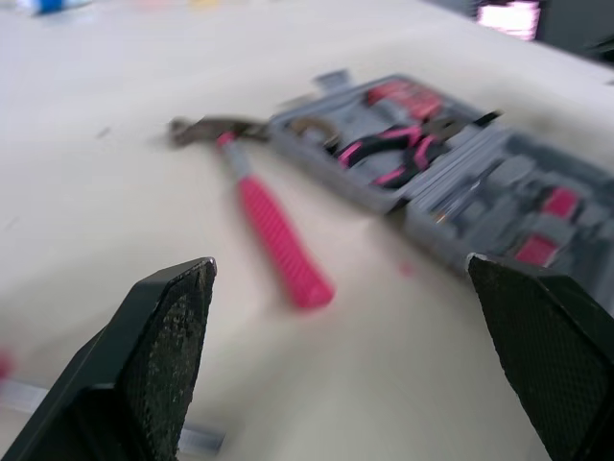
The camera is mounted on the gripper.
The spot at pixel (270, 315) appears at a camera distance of 18.0 cm.
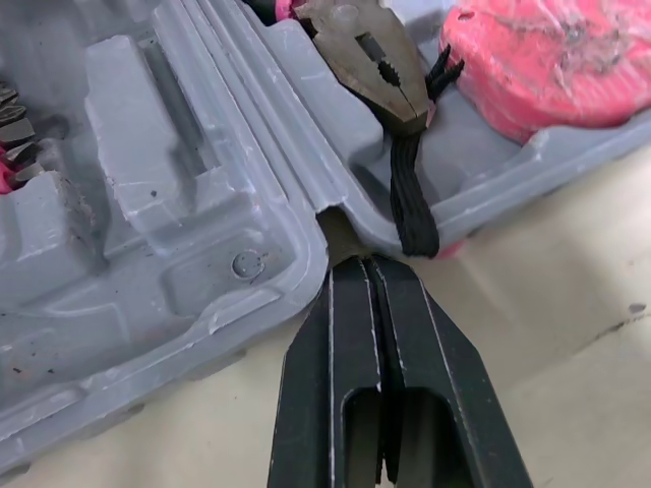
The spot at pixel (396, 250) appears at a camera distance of 8.9 cm.
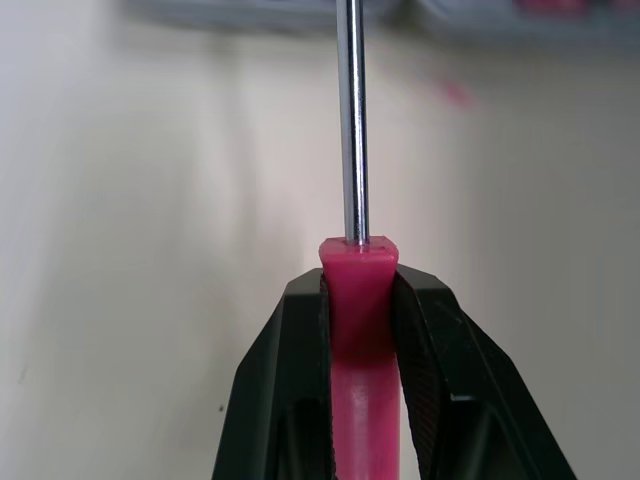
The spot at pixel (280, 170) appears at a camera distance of 16.3 cm.
